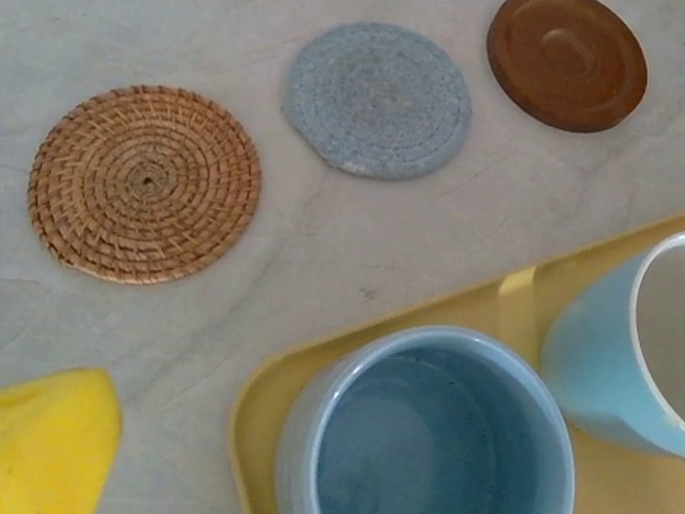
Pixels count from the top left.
the tray located at (524, 288) offset from the jaw tips along pointing direction (m): 0.19
the tray located at (524, 288) horizontal side vs hand: right
forward reach from the fingertips to the blue cup located at (426, 454) (m): 0.11
TCP correction for the blue cup located at (426, 454) (m; count right and up as positive): (+0.01, -0.15)
